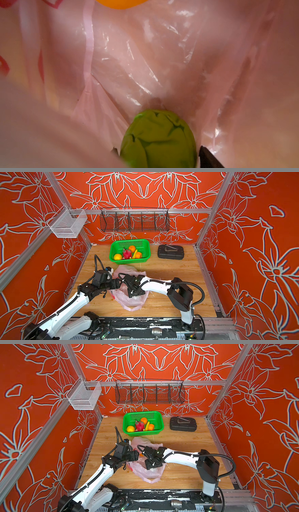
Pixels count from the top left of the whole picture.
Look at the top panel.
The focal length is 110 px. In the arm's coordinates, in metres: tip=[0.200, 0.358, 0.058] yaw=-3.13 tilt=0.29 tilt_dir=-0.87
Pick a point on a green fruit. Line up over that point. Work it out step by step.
Green fruit: at (155, 130)
Where the gripper would land: (158, 153)
Error right in the image: about -0.002 m
Error up in the image: about 0.020 m
Image right, in the arm's axes = (cos(yaw), sin(yaw)) = (cos(-3.13), sin(-3.13)) = (-1.000, -0.012)
Image up, in the arm's axes = (-sin(yaw), cos(yaw)) = (0.012, -1.000)
Move = error right * image right + error up * image up = -0.002 * (-1.000, -0.012) + 0.020 * (0.012, -1.000) = (0.002, -0.020) m
New position = tip + move = (0.200, 0.358) + (0.002, -0.020) = (0.202, 0.338) m
Length of the move = sqrt(0.002^2 + (-0.020)^2) = 0.02010 m
Lined up to begin with (within 0.02 m)? 0.02010 >= 0.02, so no
